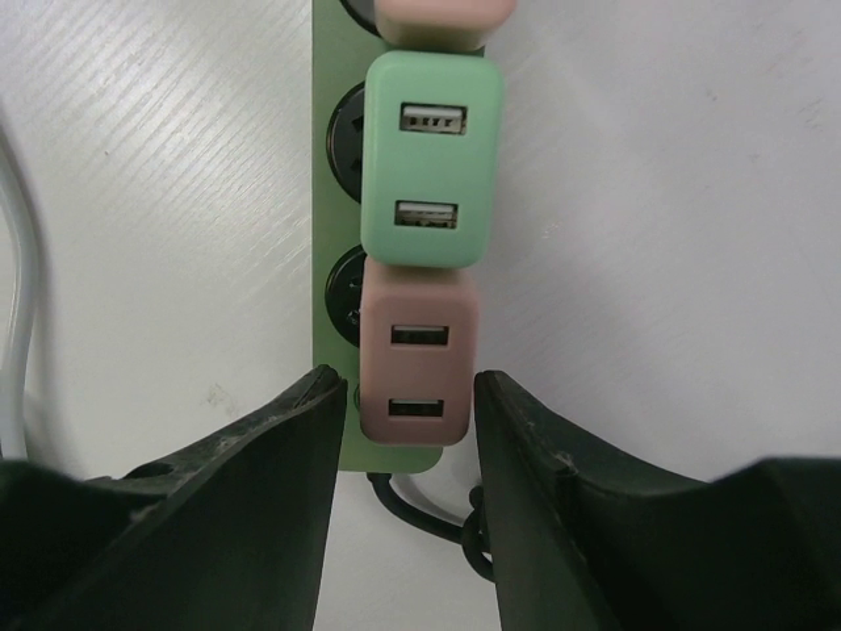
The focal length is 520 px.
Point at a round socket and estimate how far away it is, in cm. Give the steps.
Pixel: (343, 292)
Edge pixels: (341, 334), (347, 253)
Size in pixels = sqrt((347 - 341)^2 + (334 - 253)^2) = 81 px
Real size: about 2.6 cm
Distance = focal length * real size / size in pixels = 520 * 2.6 / 81 = 16.7 cm
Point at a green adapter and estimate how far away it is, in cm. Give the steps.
Pixel: (434, 104)
Edge pixels: (423, 265), (436, 54)
Size in pixels = sqrt((436 - 423)^2 + (265 - 54)^2) = 211 px
Real size: about 3.9 cm
Distance = focal length * real size / size in pixels = 520 * 3.9 / 211 = 9.6 cm
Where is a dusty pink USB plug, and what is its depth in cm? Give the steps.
Pixel: (418, 316)
Edge pixels: (360, 349), (475, 356)
Size in pixels = sqrt((475 - 360)^2 + (356 - 349)^2) = 115 px
Real size: about 2.5 cm
Distance = focal length * real size / size in pixels = 520 * 2.5 / 115 = 11.3 cm
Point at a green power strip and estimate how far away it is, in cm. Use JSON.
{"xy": [346, 49], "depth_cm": 13.0}
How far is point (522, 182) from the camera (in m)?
0.172
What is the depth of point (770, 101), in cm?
16.4
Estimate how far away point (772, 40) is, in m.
0.158
